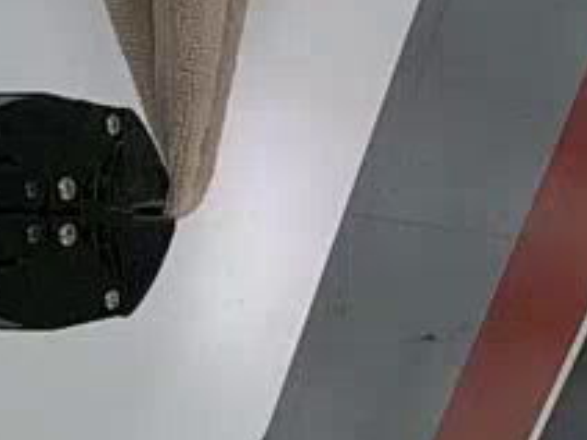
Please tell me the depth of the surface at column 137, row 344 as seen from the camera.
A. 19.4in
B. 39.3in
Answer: A. 19.4in
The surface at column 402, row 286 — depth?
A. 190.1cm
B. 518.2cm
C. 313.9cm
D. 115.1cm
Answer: A. 190.1cm
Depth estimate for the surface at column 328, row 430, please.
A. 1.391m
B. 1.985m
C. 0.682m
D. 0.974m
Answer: B. 1.985m
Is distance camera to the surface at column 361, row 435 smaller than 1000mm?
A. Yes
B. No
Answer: B. No
